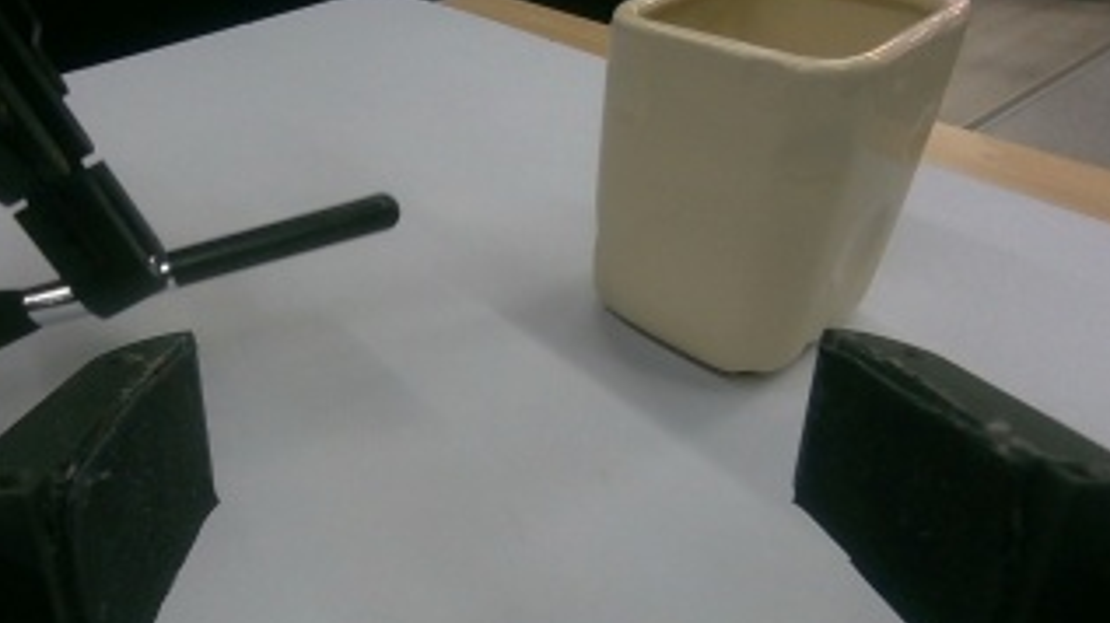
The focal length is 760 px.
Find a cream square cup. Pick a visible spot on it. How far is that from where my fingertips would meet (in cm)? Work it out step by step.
Where the fingertips would meet: at (510, 439), depth ≈ 11.2 cm
Cream square cup: at (779, 71), depth ≈ 19.1 cm
Forward = object depth - fingertip depth = 19.1 - 11.2 = 7.9 cm
Right of the fingertips ≈ 7.4 cm
Down from the fingertips ≈ -8.8 cm
Total distance = sqrt(forward^2 + right^2 + down^2) = sqrt(7.9^2 + 7.4^2 + (-8.8)^2) = 14.0 cm
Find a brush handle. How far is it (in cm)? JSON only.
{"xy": [362, 215], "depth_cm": 24.2}
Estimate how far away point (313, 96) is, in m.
0.466
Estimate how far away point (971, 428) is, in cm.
7.4
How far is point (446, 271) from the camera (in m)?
0.321
